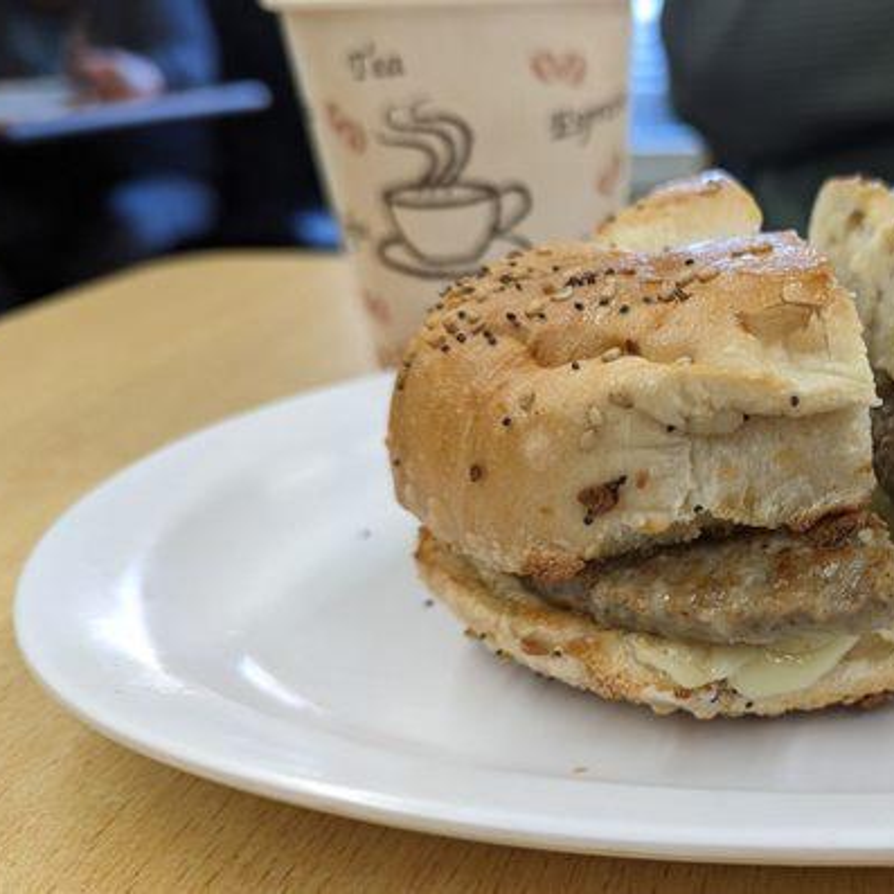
Prompt: Across, is the bagel top half at (636, 395) bigger than 2 cm?
Response: yes

Prompt: Say the depth of the sausage patty at (748, 584). [centimeters] Digits only.
Response: 31.4

Prompt: From the camera, how far is the bagel bottom half at (624, 660)? [centimeters] Digits only.
Response: 31.8

Prompt: What is the distance between the bagel bottom half at (624, 660) and the sausage patty at (748, 584), measured point to point? [centimeters] Digits only.
Response: 2.5

